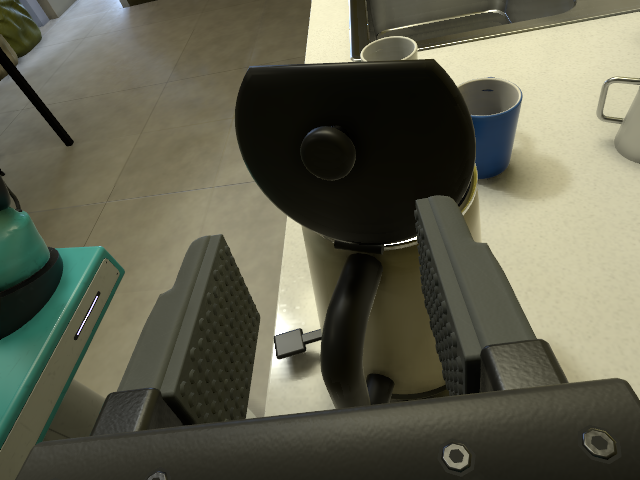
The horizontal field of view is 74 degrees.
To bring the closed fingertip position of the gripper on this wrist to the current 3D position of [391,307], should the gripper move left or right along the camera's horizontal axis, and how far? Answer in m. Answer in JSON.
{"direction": "right", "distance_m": 0.045}

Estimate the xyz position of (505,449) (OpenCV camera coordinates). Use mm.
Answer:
(24, 28, 56)

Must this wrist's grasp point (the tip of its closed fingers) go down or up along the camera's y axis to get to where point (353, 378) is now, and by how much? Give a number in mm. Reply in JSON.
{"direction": "down", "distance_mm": 68}

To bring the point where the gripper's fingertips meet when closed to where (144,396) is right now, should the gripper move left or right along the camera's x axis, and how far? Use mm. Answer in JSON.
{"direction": "left", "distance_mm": 36}

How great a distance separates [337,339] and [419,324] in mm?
94

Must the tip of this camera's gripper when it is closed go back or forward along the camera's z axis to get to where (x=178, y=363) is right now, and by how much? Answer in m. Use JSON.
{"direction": "back", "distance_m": 0.043}

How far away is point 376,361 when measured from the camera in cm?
33.6

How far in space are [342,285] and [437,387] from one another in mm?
183

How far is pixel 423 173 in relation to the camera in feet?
0.63

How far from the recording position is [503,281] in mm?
86

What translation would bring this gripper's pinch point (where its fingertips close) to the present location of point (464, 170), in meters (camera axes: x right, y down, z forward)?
(0.061, -0.038, 0.056)

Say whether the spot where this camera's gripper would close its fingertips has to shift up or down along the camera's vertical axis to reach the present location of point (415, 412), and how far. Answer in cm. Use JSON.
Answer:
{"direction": "down", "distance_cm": 1.8}

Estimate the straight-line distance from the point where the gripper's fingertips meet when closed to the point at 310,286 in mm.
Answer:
352

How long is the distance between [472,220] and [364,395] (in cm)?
12.6

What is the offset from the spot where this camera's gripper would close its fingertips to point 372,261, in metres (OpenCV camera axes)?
(0.028, 0.005, 0.120)

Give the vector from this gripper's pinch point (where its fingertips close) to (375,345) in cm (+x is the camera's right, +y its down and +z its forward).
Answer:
(3.9, 7.2, 18.9)

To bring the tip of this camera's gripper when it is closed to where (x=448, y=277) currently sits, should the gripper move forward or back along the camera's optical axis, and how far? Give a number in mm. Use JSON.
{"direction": "back", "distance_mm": 40}

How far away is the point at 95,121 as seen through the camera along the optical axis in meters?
2.84

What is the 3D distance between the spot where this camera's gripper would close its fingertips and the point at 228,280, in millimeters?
31

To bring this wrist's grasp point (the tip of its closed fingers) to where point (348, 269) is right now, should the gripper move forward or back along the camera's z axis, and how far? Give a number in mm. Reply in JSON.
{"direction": "forward", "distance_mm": 118}
